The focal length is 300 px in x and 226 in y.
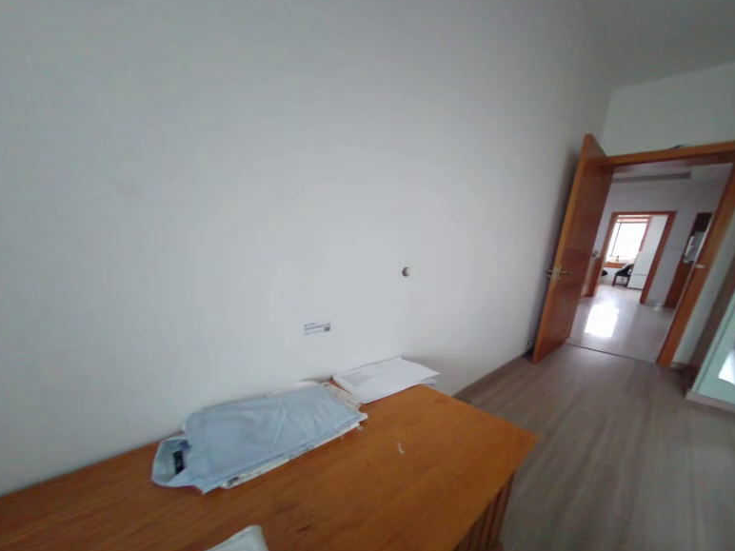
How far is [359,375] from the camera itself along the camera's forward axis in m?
0.987

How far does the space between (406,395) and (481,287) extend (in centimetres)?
110.2

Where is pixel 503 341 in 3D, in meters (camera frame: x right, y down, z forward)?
(0.883, 0.570, 1.745)

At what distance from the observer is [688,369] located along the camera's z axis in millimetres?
1806

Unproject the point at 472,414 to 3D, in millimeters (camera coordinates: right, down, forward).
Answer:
(273, 489, 693)

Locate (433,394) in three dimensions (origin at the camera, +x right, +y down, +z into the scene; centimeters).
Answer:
(19.3, 47.0, 81.3)

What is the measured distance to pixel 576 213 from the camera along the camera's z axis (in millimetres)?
1692

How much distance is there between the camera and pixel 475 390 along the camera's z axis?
1.601 meters

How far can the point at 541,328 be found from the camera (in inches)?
76.41

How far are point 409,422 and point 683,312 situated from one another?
106.30 inches

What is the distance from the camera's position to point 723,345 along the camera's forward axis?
1.302 m

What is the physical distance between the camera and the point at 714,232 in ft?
5.399

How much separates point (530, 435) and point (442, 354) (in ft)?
3.212

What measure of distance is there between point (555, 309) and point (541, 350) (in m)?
0.457

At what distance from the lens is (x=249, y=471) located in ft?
1.828

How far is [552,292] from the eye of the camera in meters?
1.837

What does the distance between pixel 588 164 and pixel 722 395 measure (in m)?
2.014
